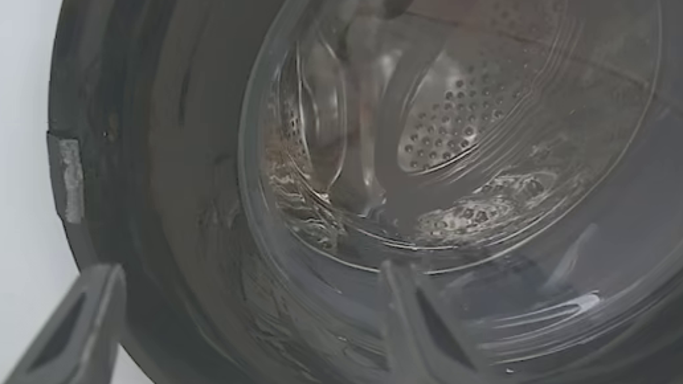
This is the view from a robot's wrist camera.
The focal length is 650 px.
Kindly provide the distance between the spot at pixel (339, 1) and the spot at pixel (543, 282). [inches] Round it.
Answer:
10 in
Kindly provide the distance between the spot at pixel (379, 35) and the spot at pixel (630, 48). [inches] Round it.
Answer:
6 in
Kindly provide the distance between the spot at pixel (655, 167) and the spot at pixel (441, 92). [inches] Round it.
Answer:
6 in
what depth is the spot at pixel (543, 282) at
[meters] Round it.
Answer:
0.49 m
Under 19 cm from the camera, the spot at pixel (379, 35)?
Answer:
nope
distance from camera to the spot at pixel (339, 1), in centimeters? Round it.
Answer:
38 cm
